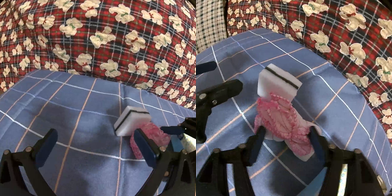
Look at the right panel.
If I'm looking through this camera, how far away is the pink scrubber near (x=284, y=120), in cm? 10.7cm
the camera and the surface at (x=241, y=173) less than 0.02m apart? No
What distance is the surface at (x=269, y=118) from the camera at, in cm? 10.7cm
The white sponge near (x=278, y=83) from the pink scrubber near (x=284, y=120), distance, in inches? 1.8in
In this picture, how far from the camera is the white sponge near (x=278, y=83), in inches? 4.3in
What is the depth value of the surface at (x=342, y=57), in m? 0.220m
